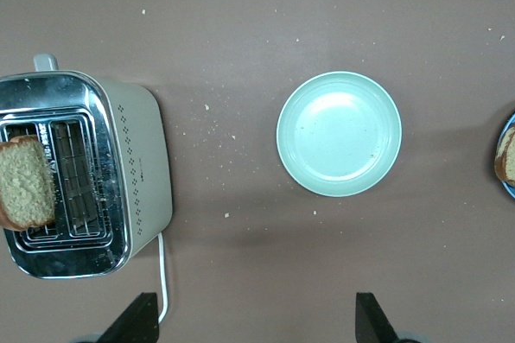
Question: If grasping right here misses the toaster located at column 130, row 151, should the retry be further to the right or left in the camera view?
Answer: left

Question: Which way should the wrist camera pan, left or right, to bring the toaster located at column 130, row 151 to the middle of the image?
Answer: left

